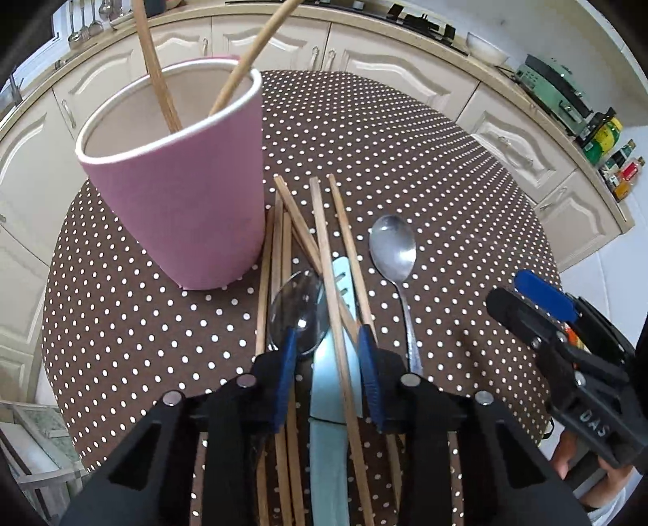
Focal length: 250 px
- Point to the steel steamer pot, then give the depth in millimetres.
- No steel steamer pot in view.
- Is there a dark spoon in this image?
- Yes.
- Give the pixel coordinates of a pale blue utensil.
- (329,405)
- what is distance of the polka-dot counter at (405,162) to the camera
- Approximately 217 mm.
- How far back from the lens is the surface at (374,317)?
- Approximately 147 mm.
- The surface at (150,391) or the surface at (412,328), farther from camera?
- The surface at (412,328).
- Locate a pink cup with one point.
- (178,202)
